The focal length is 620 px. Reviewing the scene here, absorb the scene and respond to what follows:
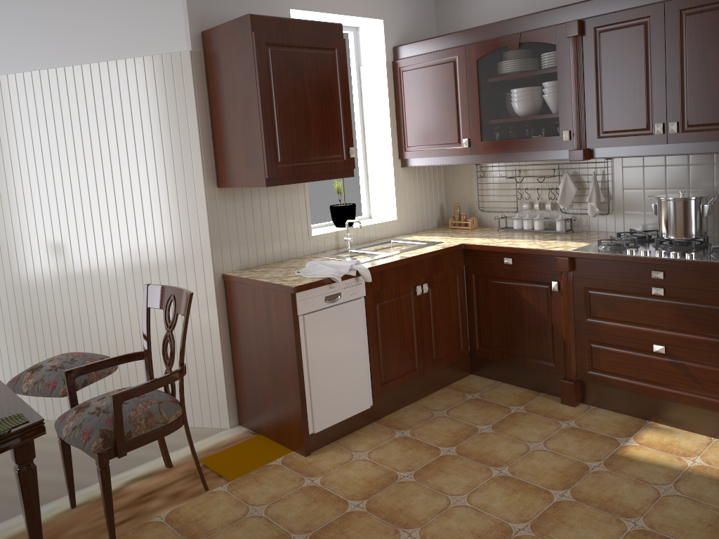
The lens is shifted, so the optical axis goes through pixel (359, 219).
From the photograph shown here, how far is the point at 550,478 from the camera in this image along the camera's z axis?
254cm

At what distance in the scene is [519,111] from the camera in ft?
11.1

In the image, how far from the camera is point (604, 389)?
3116 millimetres

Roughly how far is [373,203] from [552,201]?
116 centimetres

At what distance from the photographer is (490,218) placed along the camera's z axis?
4.16 meters

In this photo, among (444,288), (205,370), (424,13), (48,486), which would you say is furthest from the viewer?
(424,13)

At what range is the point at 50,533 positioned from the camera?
96.2 inches

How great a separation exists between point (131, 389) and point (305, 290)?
96 cm

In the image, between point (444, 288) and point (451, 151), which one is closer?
point (444, 288)

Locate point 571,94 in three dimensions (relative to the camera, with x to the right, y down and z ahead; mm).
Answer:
(1069, -634, 3135)

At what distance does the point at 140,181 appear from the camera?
321 cm

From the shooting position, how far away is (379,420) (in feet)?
10.5

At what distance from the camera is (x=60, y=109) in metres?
3.28

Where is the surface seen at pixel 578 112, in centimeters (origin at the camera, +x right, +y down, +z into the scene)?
(109, -54, 310)

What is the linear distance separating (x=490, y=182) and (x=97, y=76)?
2453 mm

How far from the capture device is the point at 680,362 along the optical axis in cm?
281

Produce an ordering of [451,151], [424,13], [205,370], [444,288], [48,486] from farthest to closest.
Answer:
1. [424,13]
2. [451,151]
3. [444,288]
4. [205,370]
5. [48,486]

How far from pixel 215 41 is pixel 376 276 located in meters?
1.40

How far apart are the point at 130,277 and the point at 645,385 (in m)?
2.64

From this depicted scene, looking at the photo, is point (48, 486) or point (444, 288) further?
point (444, 288)

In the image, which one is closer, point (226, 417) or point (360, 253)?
point (226, 417)

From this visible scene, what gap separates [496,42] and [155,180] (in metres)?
1.97

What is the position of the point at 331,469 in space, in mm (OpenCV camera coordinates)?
(-126, 1105, 2742)
